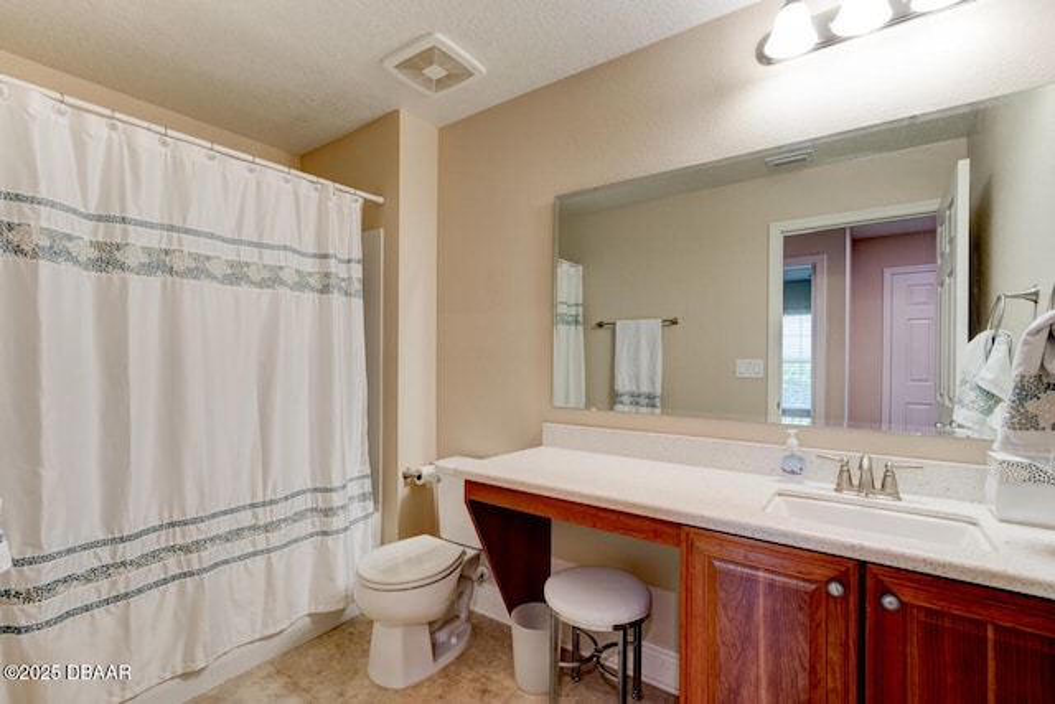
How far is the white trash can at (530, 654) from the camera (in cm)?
175.5
